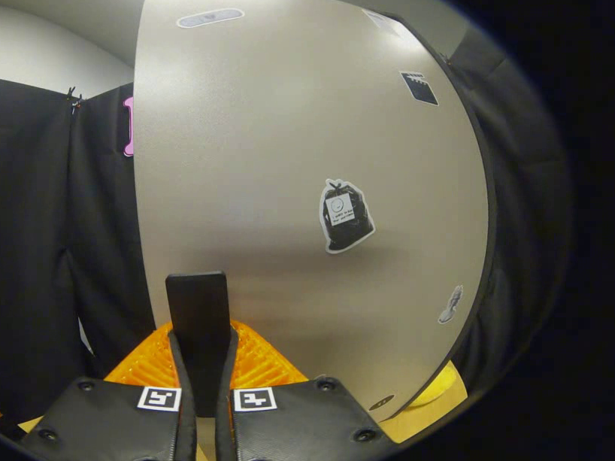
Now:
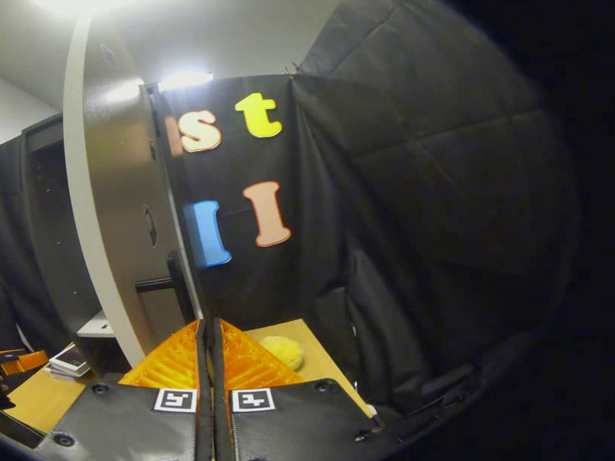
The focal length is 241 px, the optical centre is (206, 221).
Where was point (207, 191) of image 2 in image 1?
hidden
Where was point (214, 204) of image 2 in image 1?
hidden
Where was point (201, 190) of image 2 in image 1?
hidden
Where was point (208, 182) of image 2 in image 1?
hidden
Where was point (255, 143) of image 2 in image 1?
hidden
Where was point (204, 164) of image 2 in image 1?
hidden
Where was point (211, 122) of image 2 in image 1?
hidden
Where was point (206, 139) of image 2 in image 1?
hidden
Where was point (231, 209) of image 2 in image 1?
hidden
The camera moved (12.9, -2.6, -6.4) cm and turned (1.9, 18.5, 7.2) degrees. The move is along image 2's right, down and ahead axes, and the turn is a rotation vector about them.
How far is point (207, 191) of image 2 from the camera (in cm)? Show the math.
Same point in image 1: hidden, so can't triangulate
Depth ≈ 102.8 cm
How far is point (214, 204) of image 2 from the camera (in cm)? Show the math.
Same point in image 1: hidden, so can't triangulate
Depth ≈ 100.1 cm
